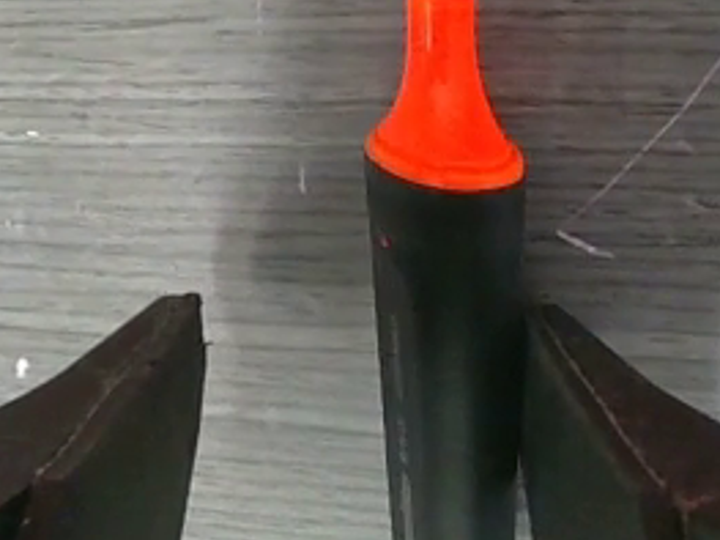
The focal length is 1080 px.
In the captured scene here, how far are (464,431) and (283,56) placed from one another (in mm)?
56

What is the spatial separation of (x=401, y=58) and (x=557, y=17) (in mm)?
21

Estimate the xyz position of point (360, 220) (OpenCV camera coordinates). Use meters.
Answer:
(0.000, -0.007, 0.154)

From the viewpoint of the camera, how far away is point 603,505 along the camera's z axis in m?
0.098

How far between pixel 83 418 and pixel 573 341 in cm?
5.6

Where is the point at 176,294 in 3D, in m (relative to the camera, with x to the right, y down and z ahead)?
(-0.028, 0.004, 0.167)

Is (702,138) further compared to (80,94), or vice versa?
(80,94)

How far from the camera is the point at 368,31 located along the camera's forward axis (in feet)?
0.468

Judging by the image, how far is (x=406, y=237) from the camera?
128 millimetres

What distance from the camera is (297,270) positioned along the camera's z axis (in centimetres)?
16.0

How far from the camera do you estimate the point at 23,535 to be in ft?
0.260

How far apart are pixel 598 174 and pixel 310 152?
4.0 cm

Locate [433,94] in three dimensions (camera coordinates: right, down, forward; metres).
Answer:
(0.009, -0.020, 0.123)

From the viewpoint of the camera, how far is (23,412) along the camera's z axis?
0.335ft

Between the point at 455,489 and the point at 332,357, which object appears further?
the point at 332,357

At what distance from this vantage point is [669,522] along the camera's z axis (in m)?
0.078

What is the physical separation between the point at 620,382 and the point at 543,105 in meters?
0.044

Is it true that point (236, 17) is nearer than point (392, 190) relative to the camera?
No

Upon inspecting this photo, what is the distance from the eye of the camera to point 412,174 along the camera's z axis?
0.124 metres

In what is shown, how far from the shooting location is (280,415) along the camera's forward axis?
0.171m

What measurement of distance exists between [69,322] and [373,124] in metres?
0.063
